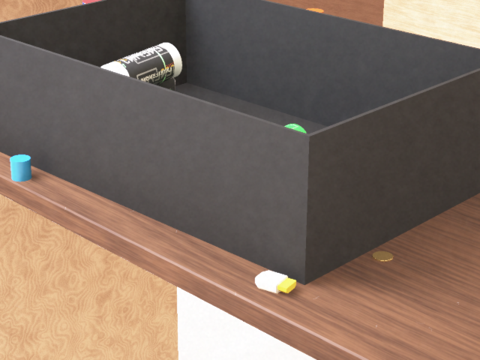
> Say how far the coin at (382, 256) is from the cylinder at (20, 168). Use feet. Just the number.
1.6
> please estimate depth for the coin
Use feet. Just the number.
4.0
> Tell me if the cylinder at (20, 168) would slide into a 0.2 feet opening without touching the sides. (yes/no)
Yes
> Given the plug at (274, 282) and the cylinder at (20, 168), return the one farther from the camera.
cylinder
